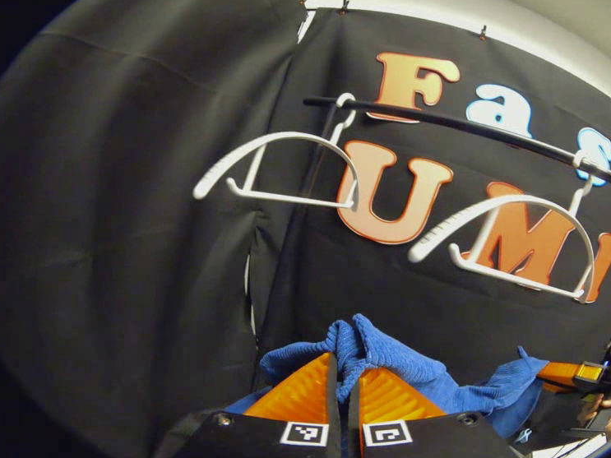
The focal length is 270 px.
What distance separates point (243, 329) from the camera? Answer in mm.
1025
What distance separates point (419, 107) from the camera? Answer in mm.
656
What distance separates point (392, 404) from the camera? Answer in mm.
79
What distance separates point (248, 374) from the camera? Answer in mm.
1083
